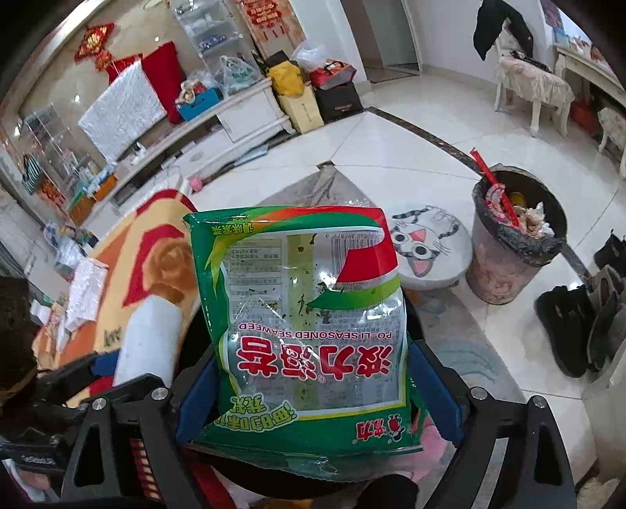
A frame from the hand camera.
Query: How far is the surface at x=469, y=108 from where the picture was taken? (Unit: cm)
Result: Approximately 117.8 centimetres.
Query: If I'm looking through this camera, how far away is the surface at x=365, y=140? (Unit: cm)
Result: Estimated at 120.3 centimetres.
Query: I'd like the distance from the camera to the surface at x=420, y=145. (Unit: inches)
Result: That's 41.0 inches.
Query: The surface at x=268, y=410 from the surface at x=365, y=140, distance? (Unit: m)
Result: That's roughly 1.429 metres.
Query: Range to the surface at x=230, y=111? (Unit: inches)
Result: Somewhere near 50.2 inches.
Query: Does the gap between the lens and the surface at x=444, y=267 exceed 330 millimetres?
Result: yes
